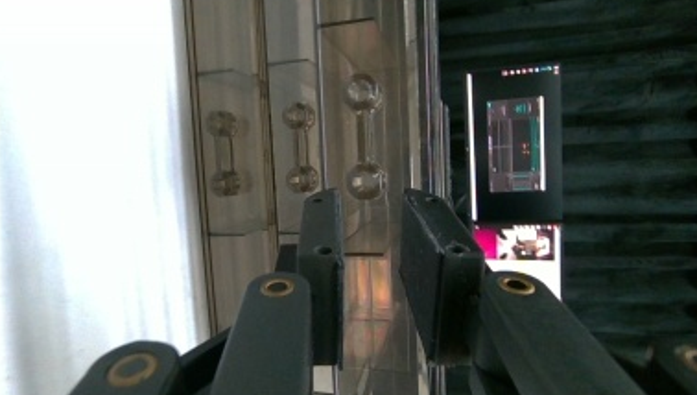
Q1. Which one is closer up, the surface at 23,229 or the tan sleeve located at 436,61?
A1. No tan sleeve in view.

